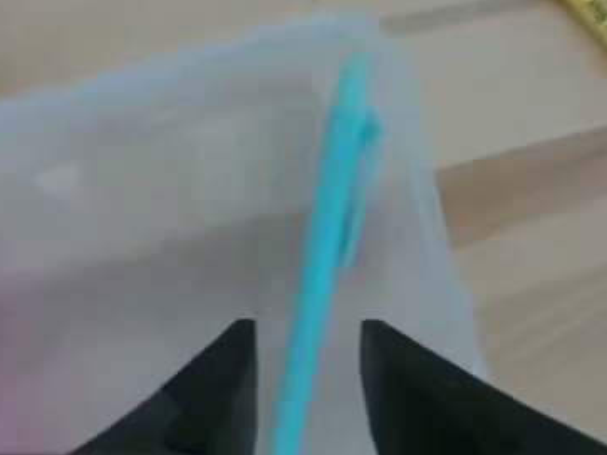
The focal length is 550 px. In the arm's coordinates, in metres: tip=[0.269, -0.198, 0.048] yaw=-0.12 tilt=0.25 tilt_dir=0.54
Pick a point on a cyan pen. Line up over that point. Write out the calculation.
Cyan pen: pixel (329, 212)
Where the gripper would land: (260, 281)
Error right in the image: about 0.020 m
Error up in the image: about 0.021 m
Image right, in the arm's axes = (cos(yaw), sin(yaw)) = (cos(-0.12), sin(-0.12)) = (0.993, -0.120)
Image up, in the arm's axes = (-sin(yaw), cos(yaw)) = (0.120, 0.993)
Move = error right * image right + error up * image up = 0.020 * (0.993, -0.120) + 0.021 * (0.120, 0.993) = (0.022, 0.018) m
Goal = tip + move = (0.269, -0.198) + (0.022, 0.018) = (0.291, -0.180) m
Distance to move = sqrt(0.022^2 + 0.018^2) = 0.028 m
Lined up before moving (within 0.02 m)? 0.028 >= 0.02, so no
